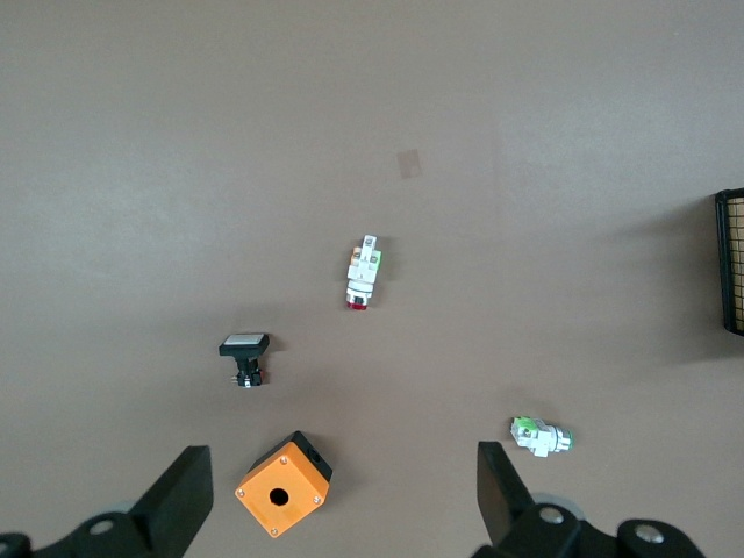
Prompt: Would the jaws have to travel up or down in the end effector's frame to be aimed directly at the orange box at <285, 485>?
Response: down

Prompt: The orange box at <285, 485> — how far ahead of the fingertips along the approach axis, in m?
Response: 0.315 metres

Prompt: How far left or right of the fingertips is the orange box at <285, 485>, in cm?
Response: 9.0 centimetres left

